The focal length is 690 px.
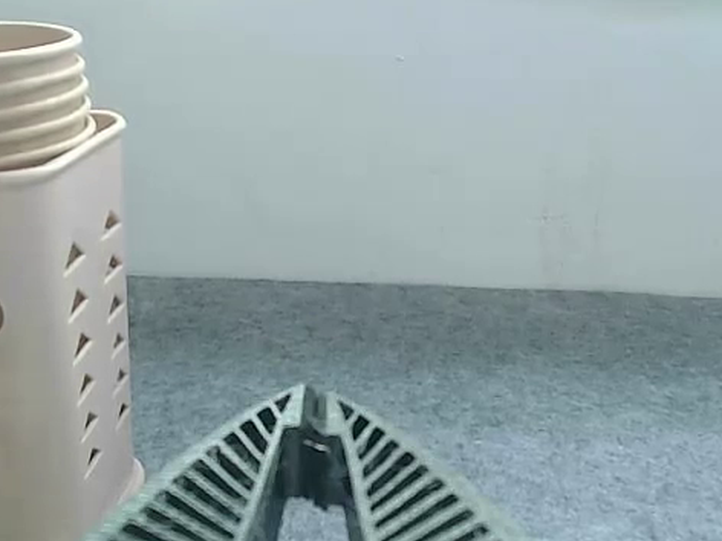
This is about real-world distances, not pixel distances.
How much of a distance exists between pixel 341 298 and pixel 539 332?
5.29 inches

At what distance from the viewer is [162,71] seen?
42.0 centimetres

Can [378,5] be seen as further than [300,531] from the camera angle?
Yes

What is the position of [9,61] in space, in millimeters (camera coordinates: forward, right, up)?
(178, -90, 53)

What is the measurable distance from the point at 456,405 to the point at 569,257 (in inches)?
7.16

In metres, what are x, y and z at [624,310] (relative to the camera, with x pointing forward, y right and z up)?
(0.495, 0.189, -0.029)

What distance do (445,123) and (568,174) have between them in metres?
0.094

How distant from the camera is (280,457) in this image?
11.7 cm

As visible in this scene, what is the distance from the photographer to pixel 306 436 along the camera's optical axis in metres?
0.122

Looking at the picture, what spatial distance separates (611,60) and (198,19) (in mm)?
256

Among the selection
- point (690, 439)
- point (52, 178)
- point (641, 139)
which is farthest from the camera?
point (641, 139)

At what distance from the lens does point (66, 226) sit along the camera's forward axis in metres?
0.201

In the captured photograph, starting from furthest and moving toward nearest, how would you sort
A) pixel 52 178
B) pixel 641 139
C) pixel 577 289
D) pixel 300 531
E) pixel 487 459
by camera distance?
1. pixel 577 289
2. pixel 641 139
3. pixel 487 459
4. pixel 300 531
5. pixel 52 178

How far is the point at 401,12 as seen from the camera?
1.366 feet

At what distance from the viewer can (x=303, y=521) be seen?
0.948ft

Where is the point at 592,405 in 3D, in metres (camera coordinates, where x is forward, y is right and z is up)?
(0.385, 0.129, -0.075)

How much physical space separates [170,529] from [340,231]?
0.391 metres

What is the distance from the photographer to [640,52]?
1.429ft

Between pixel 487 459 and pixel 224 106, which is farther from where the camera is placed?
pixel 224 106

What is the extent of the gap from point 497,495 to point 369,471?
8.85 inches

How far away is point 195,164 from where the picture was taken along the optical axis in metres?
0.448

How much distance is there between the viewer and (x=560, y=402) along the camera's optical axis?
0.385m

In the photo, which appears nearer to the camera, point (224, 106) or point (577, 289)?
point (224, 106)
